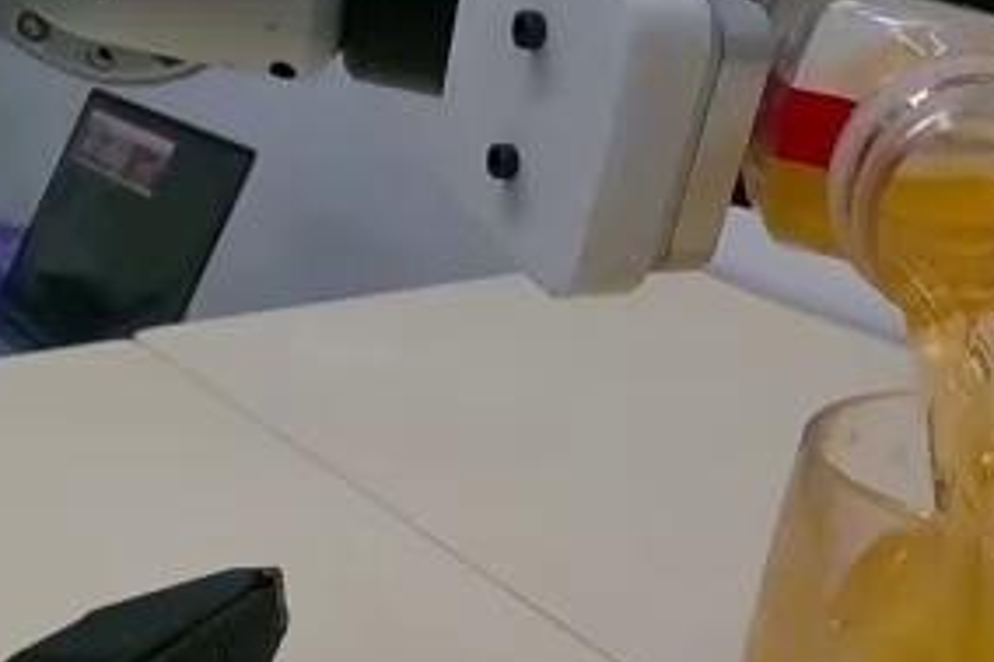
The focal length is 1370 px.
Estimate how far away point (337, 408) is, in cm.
66.0
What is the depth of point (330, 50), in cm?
23.5
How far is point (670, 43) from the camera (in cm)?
17.5
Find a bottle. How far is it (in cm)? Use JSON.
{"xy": [932, 138], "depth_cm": 19.1}
